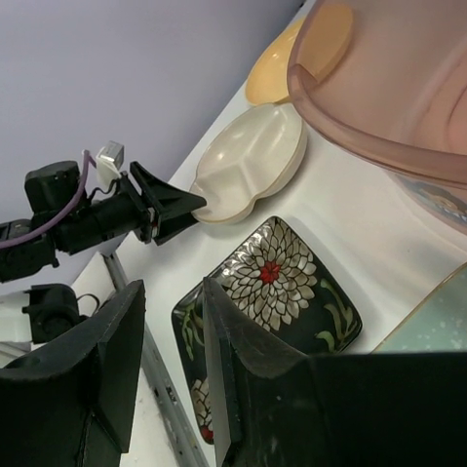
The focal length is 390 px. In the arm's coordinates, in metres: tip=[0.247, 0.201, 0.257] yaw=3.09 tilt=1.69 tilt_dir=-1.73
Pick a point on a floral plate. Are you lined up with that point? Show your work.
Floral plate: pixel (273, 292)
Where the gripper would land if it went straight down: (419, 451)
Error right in the image ≈ -0.075 m
Error up in the image ≈ 0.177 m
Image right, in the arm's axes = (cos(yaw), sin(yaw)) = (cos(3.09), sin(3.09)) = (-0.999, 0.052)
Image up, in the arm's axes = (-sin(yaw), cos(yaw)) = (-0.052, -0.999)
Move = error right * image right + error up * image up = -0.075 * (-0.999, 0.052) + 0.177 * (-0.052, -0.999) = (0.066, -0.181) m
Target = tip + move = (0.247, 0.201) + (0.066, -0.181) = (0.313, 0.020) m
Length of the move = sqrt(0.066^2 + (-0.181)^2) = 0.193 m
Lined up (within 0.02 m)? 0.193 >= 0.02, so no
